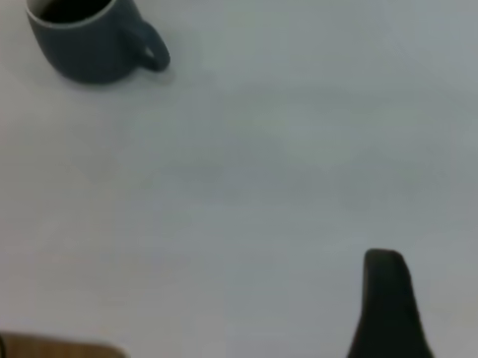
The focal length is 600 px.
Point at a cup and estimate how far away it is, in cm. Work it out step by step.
Pixel: (88, 37)
Opposite edges: (47, 60), (133, 1)
Size in the image = √((133 − 47)² + (60 − 1)²) = 104 px
True size ≈ 9.3 cm
Depth = focal length × true size ÷ size in the image = 600 × 9.3 ÷ 104 = 53.7 cm
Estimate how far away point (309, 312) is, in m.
0.46
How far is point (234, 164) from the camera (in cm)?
52.6
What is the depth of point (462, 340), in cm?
45.1
